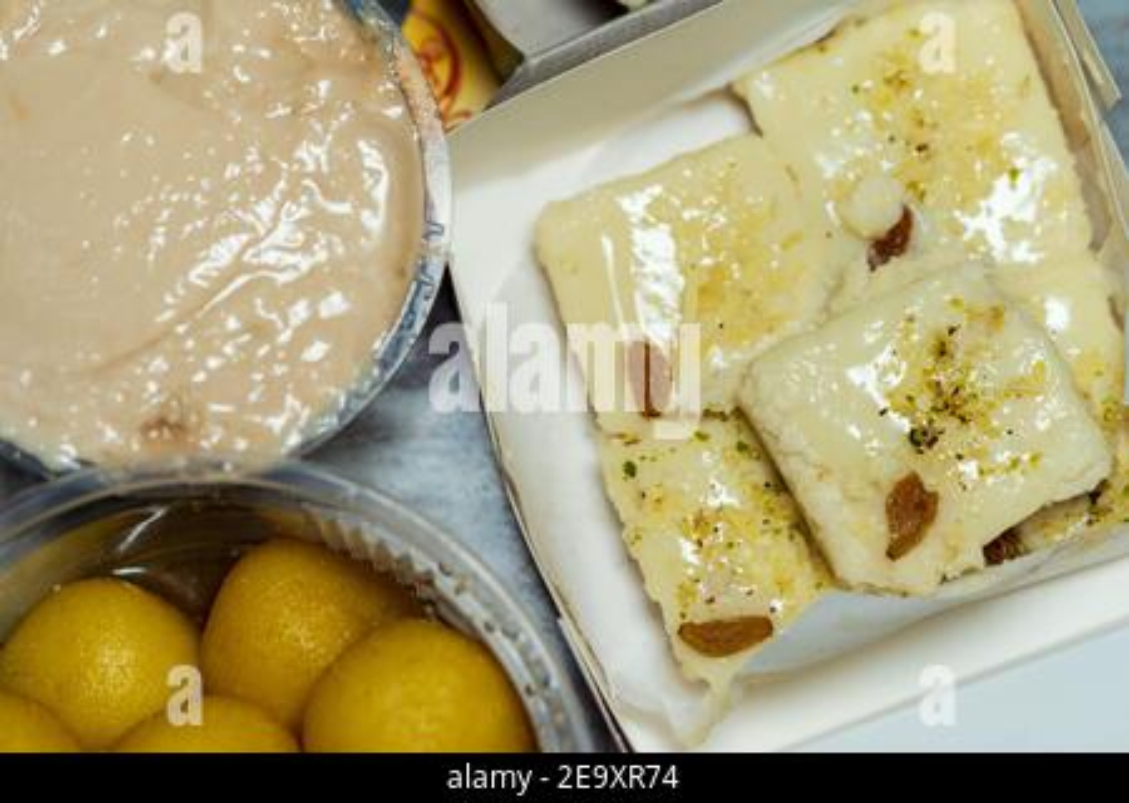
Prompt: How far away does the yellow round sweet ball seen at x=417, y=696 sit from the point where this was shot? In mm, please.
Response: About 372 mm.

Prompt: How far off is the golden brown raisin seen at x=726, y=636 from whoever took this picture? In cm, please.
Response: About 41.9 cm.

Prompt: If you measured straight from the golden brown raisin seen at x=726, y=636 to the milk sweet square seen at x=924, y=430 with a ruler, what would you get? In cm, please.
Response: About 4.7 cm.

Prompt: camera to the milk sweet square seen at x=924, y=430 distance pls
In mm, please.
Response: About 423 mm.

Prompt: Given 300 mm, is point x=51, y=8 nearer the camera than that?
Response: Nope.

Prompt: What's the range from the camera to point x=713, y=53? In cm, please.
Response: About 44.4 cm.

